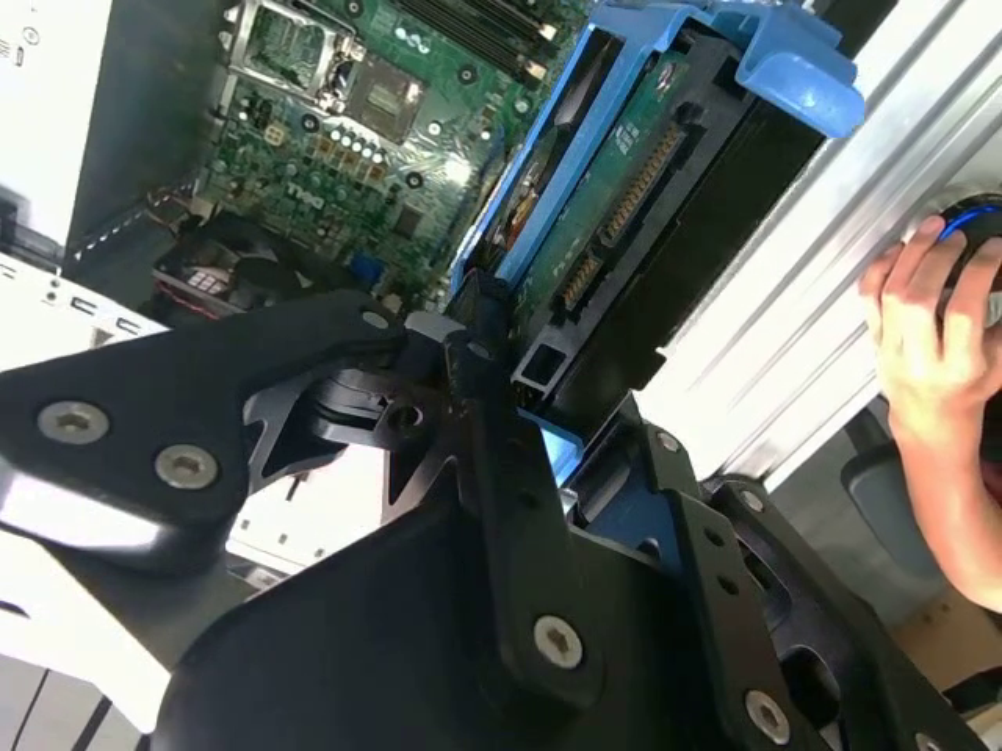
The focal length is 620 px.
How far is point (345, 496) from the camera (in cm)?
60.2
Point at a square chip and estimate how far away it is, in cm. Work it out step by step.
Position in the image: (387, 94)
Edges: (354, 84), (415, 115)
Size in pixels = √((415 - 354)² + (115 - 84)²) = 68 px
Physical size ≈ 4.1 cm
Distance = focal length · physical size / size in pixels = 620 · 4.1 / 68 = 37.4 cm
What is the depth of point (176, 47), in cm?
30.7
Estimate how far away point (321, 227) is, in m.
0.431
